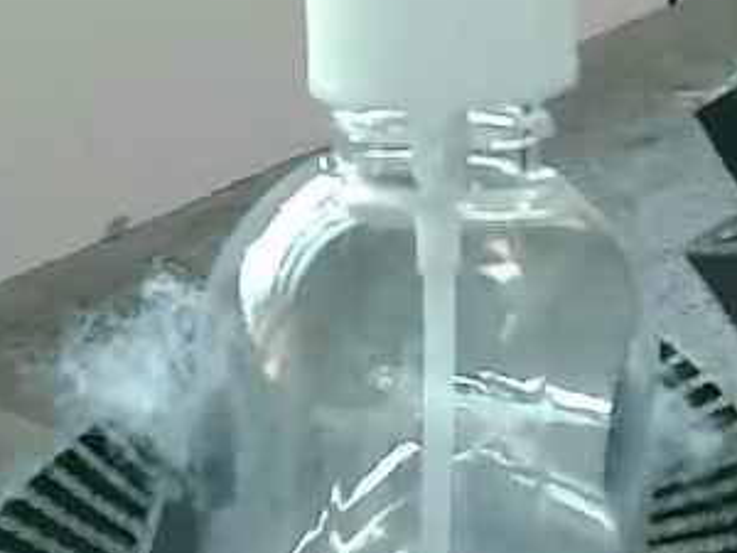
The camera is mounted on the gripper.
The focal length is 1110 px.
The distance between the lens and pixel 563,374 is 0.100 meters.
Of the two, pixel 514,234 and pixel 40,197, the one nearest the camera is pixel 514,234.
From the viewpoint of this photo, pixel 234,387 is 0.096 meters away.
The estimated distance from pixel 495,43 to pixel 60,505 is 0.055 meters.
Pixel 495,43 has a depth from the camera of 0.093 meters.
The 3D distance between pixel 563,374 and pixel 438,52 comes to 0.031 meters.
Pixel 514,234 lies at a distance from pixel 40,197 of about 0.423 meters.
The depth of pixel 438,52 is 0.092 meters.
